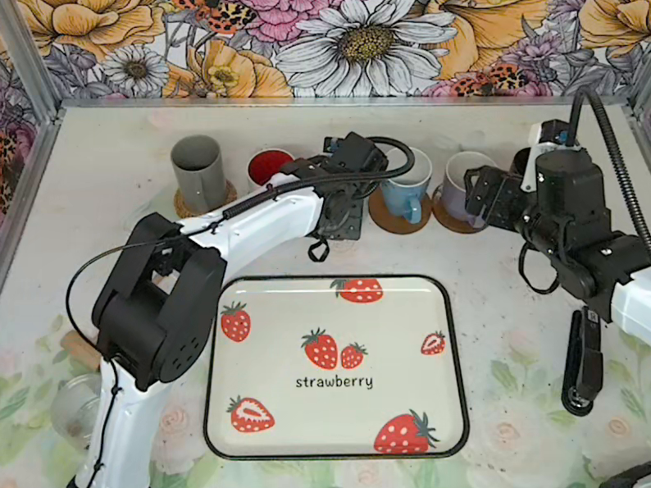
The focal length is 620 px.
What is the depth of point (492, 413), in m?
0.855
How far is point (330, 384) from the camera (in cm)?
88.1
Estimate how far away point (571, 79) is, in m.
1.265
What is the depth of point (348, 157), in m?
0.793
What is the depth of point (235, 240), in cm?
59.0
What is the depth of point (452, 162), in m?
1.023
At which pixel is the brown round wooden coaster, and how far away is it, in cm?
(440, 214), 107.7 cm
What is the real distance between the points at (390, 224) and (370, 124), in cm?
26.5
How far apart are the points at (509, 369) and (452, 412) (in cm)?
11.2
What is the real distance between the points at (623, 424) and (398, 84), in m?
0.711
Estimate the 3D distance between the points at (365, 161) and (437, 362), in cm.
32.7
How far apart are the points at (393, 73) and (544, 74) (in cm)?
30.7
